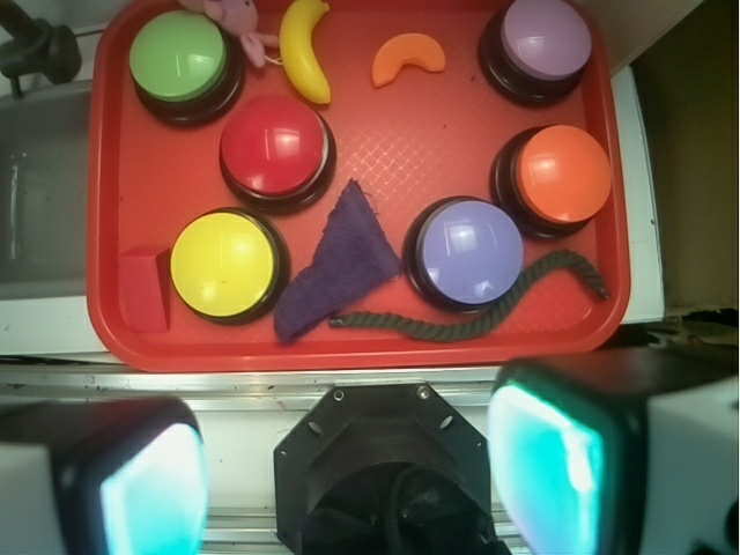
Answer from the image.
1. dist point <128, 26> to point <660, 143>, in inches? Answer in a sentence.
Between point <128, 26> and point <660, 143>, the distance is 17.9 inches.
2. Say the depth of point <660, 143>. In inches, please. Answer in a sentence.
The camera sees point <660, 143> at a depth of 11.9 inches.
3. Tell me the distance from the camera to point <128, 26>. In inches, please. Answer in a sentence.
In camera coordinates, point <128, 26> has a depth of 11.3 inches.
4. What distance separates point <478, 57> from the camera, in inches? Answer in a sentence.
From the viewpoint of this photo, point <478, 57> is 11.9 inches away.
5. What's the z-distance of point <653, 108> from the camera, in inches? Answer in a sentence.
Along the camera's viewing axis, point <653, 108> is 12.0 inches out.
6. Please determine how far apart point <147, 296> and point <555, 324> are. In inches, please. Answer in a sentence.
Point <555, 324> lies at a distance from point <147, 296> of about 12.3 inches.
7. What distance separates point <155, 192> from the camera, in inches? Answer in a sentence.
The distance between the camera and point <155, 192> comes out to 11.5 inches.
8. Report the depth value at point <555, 324>. In inches, please. Answer in a sentence.
Point <555, 324> appears at a camera distance of 11.5 inches.
